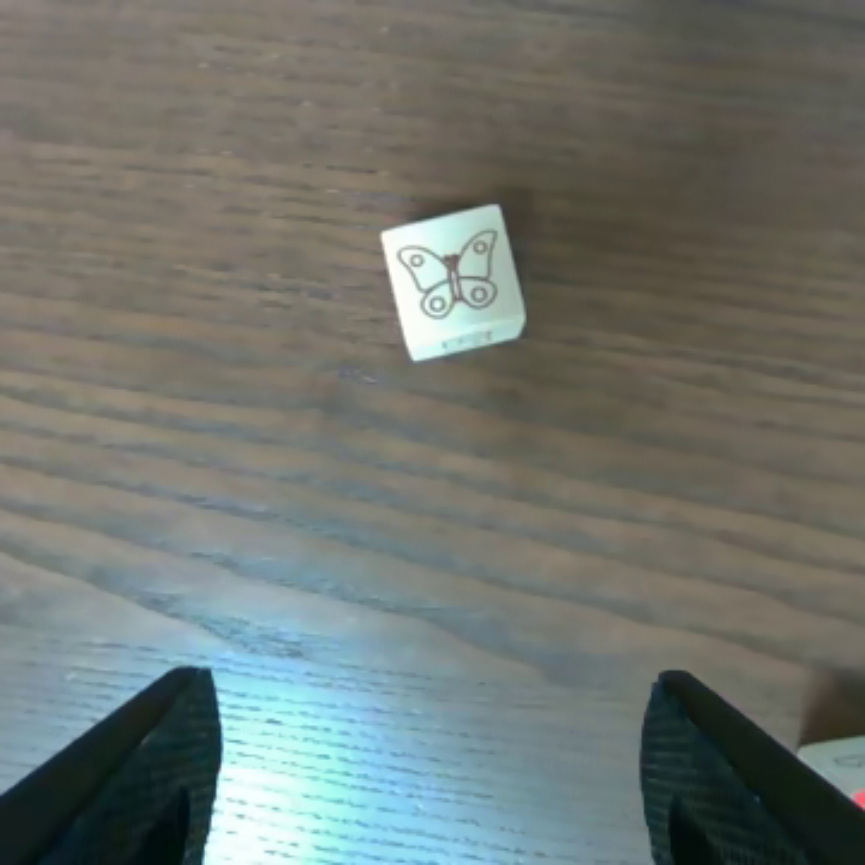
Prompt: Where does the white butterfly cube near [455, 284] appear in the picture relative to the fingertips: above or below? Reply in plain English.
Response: The white butterfly cube near [455, 284] appears above the fingertips in the picture.

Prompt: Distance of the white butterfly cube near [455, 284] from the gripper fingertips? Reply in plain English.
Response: Something like 0.119 m.

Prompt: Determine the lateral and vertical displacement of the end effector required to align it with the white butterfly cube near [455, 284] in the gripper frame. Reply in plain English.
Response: It's 0.008 m right and 0.021 m up in the gripper's frame.

